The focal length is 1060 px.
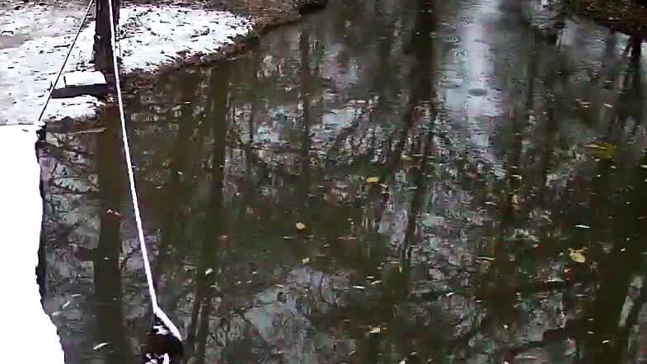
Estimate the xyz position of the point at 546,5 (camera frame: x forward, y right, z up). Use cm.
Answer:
(1593, 312, 252)

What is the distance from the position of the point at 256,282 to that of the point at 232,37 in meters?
6.21

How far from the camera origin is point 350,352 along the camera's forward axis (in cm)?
646

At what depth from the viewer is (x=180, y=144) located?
956cm

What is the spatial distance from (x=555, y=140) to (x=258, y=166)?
303 centimetres

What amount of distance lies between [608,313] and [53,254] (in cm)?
374

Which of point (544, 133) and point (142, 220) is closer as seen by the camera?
point (142, 220)

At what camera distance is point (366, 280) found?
7366mm

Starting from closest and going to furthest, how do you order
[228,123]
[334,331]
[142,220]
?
[334,331]
[142,220]
[228,123]

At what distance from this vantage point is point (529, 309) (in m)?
7.24

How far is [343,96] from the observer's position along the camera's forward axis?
1125 cm

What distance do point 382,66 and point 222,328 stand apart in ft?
21.0

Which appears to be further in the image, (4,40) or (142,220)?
(4,40)

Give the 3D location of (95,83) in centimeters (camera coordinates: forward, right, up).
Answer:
(894, -195, 85)

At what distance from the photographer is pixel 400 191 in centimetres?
893

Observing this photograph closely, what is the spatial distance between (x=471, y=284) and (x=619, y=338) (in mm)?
992

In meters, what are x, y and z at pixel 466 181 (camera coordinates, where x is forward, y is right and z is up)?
(9.34, 1.19, 0.00)

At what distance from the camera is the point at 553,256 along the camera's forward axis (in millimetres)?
8070

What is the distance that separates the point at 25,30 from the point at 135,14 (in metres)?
1.53

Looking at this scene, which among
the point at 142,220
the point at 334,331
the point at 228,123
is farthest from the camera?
the point at 228,123

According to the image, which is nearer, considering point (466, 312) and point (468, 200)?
point (466, 312)

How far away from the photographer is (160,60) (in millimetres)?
11704

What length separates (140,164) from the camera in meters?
8.99
